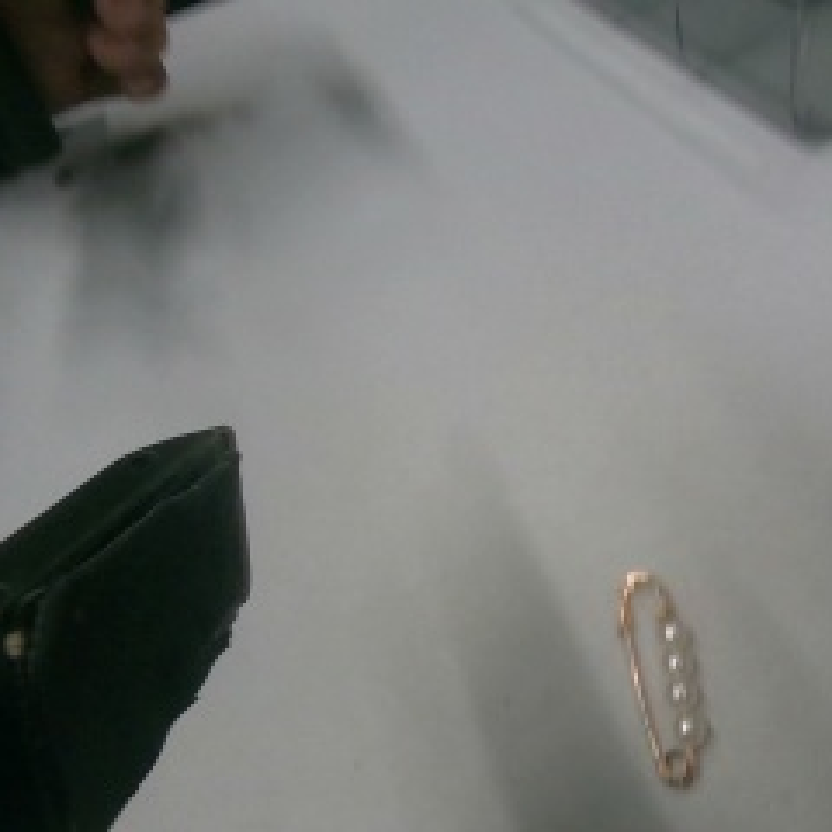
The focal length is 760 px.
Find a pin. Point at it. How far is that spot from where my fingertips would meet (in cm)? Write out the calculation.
Where the fingertips would meet: at (592, 459), depth ~ 11.2 cm
Pin: at (674, 757), depth ~ 12.9 cm
Forward = object depth - fingertip depth = 12.9 - 11.2 = 1.7 cm
Right of the fingertips ~ 1.5 cm
Down from the fingertips ~ 5.2 cm
Distance = sqrt(forward**2 + right**2 + down**2) = sqrt(1.7**2 + 1.5**2 + 5.2**2) = 5.7 cm
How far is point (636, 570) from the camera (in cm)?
15.2
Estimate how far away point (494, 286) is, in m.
0.215
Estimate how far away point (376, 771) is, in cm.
13.8
